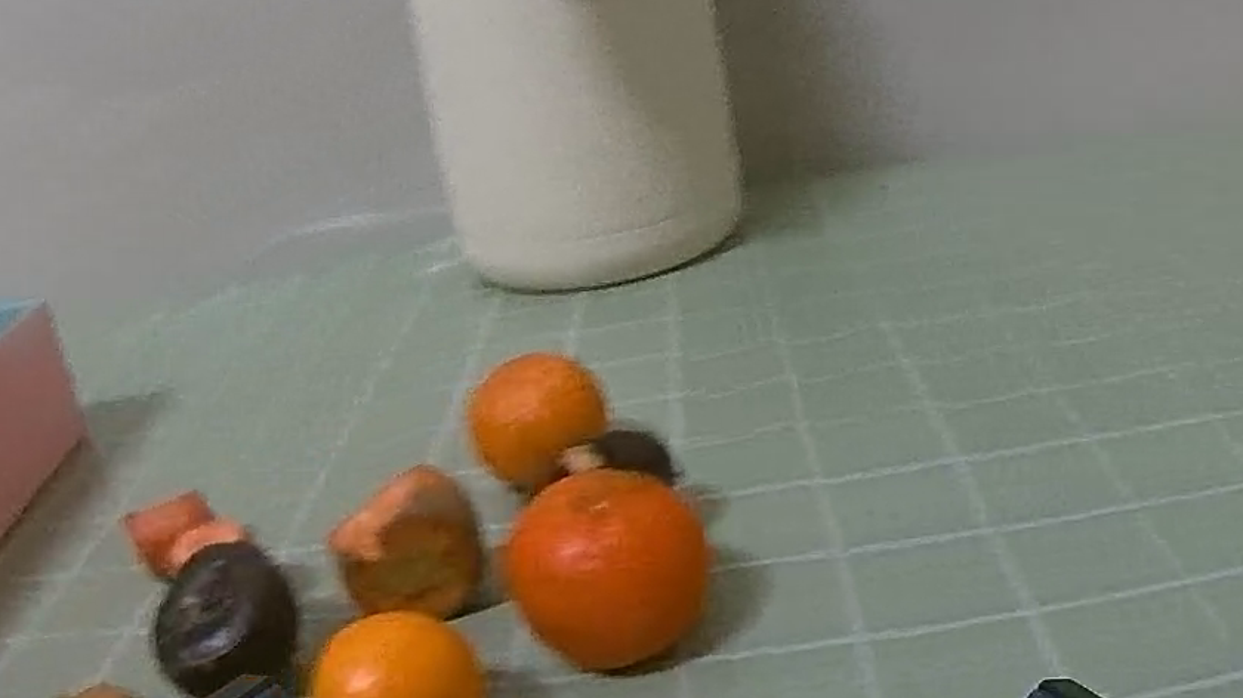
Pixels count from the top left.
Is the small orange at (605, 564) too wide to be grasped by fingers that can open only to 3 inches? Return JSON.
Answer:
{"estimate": false}
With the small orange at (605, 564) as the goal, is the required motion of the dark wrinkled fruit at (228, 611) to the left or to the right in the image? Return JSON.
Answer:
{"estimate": "right"}
